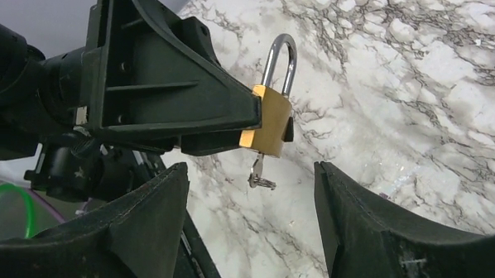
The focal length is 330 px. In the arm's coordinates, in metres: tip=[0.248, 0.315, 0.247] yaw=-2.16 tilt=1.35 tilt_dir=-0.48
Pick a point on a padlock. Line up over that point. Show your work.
Padlock: pixel (265, 140)
Where the gripper would land: (362, 234)
Offset right in the image ≈ 0.005 m (as if seen from straight overhead; perspective puts the point's pixel left of the landing spot)
Offset up in the image ≈ 0.016 m
Image right, in the arm's axes = (cos(yaw), sin(yaw)) = (cos(-2.16), sin(-2.16)) = (-0.556, -0.831)
Image up, in the arm's axes = (-sin(yaw), cos(yaw)) = (0.831, -0.556)
Move = offset right * image right + offset up * image up = 0.005 * (-0.556, -0.831) + 0.016 * (0.831, -0.556) = (0.011, -0.013) m
Target = tip + move = (0.248, 0.315) + (0.011, -0.013) = (0.259, 0.302) m
Length of the move = sqrt(0.011^2 + (-0.013)^2) = 0.017 m
Lined up to begin with (within 0.02 m)? 0.017 < 0.02, so yes
